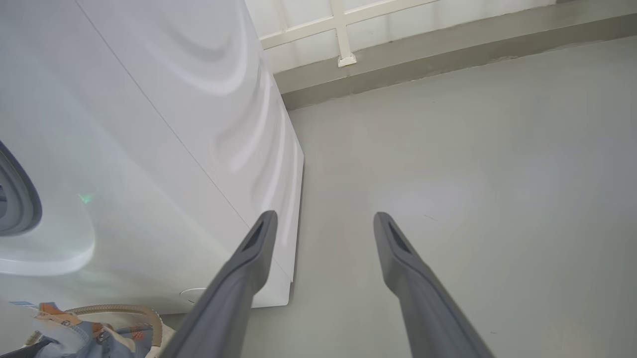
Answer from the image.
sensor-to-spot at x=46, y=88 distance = 0.146 meters
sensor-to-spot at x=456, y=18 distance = 0.898 meters
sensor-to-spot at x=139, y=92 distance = 0.198 meters
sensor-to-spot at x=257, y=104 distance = 0.434 meters
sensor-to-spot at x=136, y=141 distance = 0.189 meters
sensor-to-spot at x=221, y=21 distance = 0.352 meters
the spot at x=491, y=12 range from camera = 0.881 meters
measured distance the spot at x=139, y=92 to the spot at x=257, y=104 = 0.247 meters
